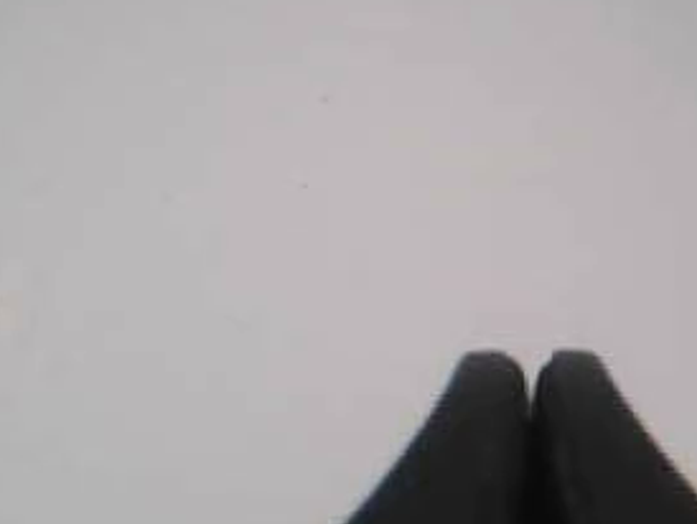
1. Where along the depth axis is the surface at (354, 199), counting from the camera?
47.4 cm
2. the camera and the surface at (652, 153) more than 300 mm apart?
yes
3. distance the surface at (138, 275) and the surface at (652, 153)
19.8 cm
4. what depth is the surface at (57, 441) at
39.5 cm
